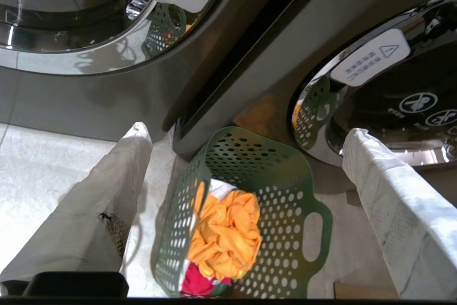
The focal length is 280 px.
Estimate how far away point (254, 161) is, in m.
0.736
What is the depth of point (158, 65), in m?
0.443
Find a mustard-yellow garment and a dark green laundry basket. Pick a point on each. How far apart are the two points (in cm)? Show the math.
Mustard-yellow garment: at (225, 244), depth ≈ 63.5 cm
Dark green laundry basket: at (242, 159), depth ≈ 72.8 cm
Gap across the image ≈ 19.6 cm
Depth gap = 72.8 − 63.5 = 9.3 cm
Straight-line distance = √(gap across the image² + depth gap²) = √(19.6² + 9.3²) = 21.7 cm
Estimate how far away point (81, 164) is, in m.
0.708
